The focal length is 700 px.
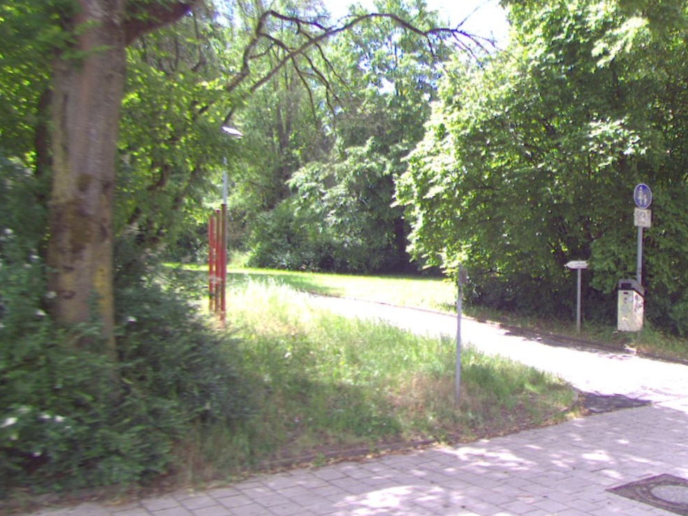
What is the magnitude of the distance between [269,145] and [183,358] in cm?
237

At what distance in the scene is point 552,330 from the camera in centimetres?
1288

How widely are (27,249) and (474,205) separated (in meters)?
12.9

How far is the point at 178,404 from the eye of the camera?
16.6 feet

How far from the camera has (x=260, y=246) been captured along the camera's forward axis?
153 ft

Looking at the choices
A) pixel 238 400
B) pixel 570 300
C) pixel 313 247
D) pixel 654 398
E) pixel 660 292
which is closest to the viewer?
pixel 238 400

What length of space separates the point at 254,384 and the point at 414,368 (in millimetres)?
2311

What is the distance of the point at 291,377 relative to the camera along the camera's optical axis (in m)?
6.86

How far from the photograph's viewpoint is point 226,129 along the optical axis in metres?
6.77

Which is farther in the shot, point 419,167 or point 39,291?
point 419,167

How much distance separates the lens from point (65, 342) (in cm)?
465

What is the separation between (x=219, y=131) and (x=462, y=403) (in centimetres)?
393

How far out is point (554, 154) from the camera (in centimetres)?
1262

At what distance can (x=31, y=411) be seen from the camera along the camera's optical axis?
4.31 m

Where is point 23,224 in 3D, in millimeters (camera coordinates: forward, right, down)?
(4794, -2015, -194)

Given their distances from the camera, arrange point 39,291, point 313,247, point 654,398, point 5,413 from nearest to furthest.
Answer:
1. point 5,413
2. point 39,291
3. point 654,398
4. point 313,247

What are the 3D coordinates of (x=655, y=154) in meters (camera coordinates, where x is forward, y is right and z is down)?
(12.81, 5.95, -1.92)

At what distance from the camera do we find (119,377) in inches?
201

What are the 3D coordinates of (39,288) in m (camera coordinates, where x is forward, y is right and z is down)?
(4.83, -1.94, 0.20)

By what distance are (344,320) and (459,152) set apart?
4.58 m

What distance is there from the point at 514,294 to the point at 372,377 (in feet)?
34.6

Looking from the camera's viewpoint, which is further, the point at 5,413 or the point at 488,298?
the point at 488,298

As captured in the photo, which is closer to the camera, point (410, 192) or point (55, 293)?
point (55, 293)
